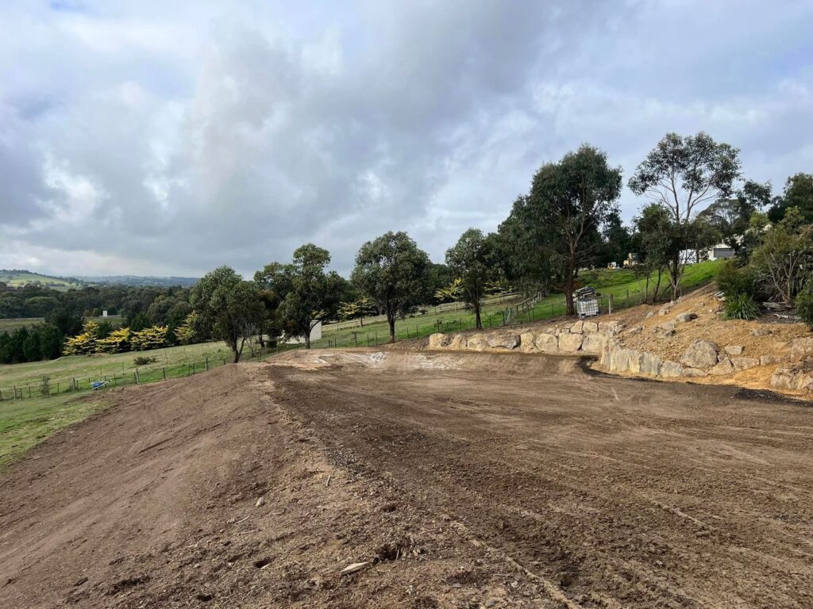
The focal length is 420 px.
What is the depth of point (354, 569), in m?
4.12
